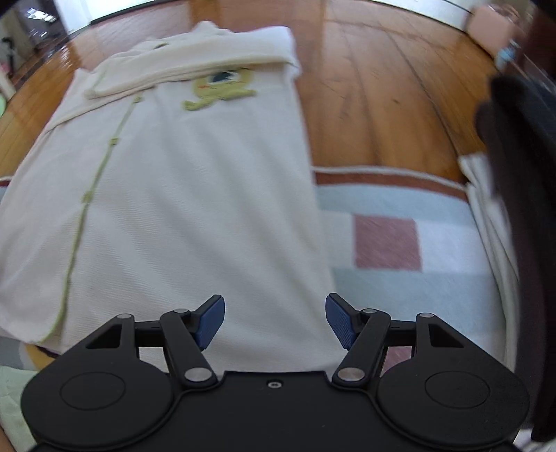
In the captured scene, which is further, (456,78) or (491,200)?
(456,78)

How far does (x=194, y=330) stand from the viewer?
0.293 ft

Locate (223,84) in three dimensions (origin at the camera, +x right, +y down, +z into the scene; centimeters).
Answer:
(-7.1, -22.9, 32.5)

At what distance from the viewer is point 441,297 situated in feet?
0.65

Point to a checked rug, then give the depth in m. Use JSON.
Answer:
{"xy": [389, 243], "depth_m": 0.222}

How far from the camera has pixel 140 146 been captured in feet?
0.92

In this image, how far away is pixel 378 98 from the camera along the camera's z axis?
1.054 ft

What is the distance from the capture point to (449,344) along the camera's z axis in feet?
0.23

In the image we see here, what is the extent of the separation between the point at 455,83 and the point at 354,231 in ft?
1.54

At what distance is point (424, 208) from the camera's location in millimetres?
236

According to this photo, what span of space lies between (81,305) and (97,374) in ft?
0.68

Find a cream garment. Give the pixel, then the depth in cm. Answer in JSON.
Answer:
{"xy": [181, 181], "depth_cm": 25.2}

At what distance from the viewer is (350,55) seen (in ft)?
1.26

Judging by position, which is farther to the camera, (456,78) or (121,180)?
(456,78)

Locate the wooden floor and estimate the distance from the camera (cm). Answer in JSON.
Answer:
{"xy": [375, 97], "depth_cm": 32.1}

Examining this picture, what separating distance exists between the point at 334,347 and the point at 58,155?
0.46 meters

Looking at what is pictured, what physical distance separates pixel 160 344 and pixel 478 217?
309 mm

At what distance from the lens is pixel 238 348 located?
7.29 inches

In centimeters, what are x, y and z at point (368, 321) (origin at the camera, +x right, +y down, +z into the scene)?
(3.5, 2.9, 8.6)

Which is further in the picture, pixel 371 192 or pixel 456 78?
pixel 456 78
